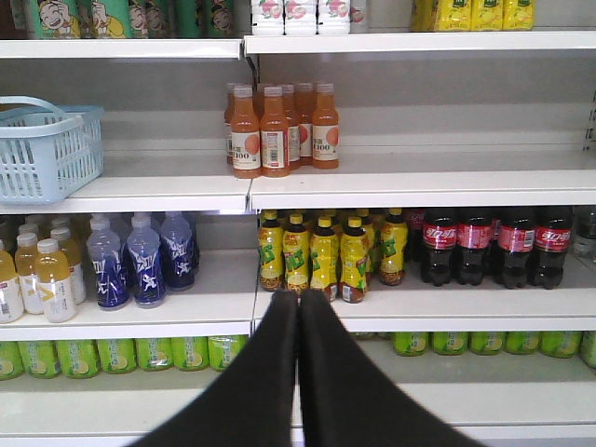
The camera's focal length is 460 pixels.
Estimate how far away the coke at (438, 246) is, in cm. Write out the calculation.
Physical size ≈ 6.7 cm
Edge pixels: (424, 246), (453, 247)
Apparent size = √((453 − 424)² + (247 − 246)²) = 29 px
Distance from the camera = focal length × physical size ÷ apparent size = 460 × 6.7 ÷ 29 = 106.3 cm
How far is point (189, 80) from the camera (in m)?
1.191
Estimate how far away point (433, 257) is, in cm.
112.9
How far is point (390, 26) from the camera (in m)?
1.145
